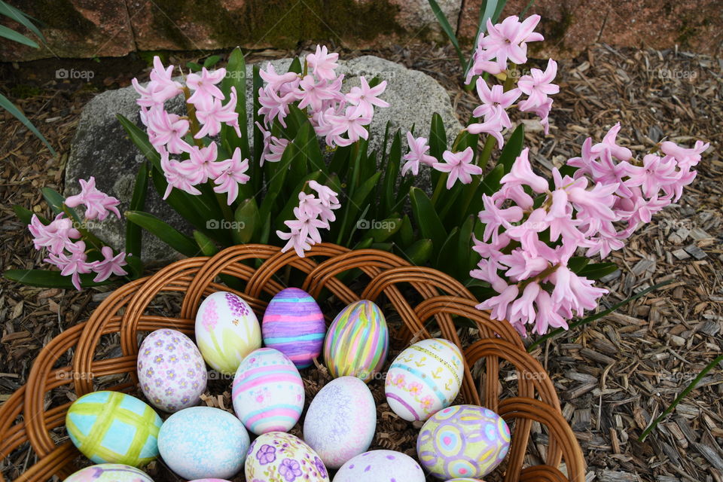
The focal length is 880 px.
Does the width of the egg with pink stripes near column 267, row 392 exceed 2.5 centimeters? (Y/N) Y
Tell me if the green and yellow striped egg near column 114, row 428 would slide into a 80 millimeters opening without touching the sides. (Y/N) Y
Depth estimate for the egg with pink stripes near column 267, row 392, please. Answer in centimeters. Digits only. 54.4
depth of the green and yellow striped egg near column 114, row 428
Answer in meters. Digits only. 0.522
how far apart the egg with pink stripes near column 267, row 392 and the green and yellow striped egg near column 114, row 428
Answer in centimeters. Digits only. 9.4
